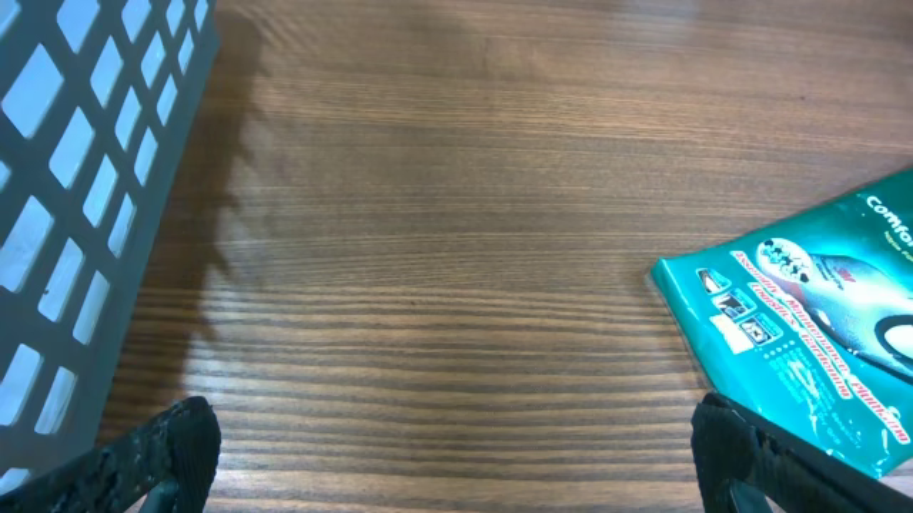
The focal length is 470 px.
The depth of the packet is 25.4 cm.
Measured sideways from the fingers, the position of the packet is 18.4 cm right.
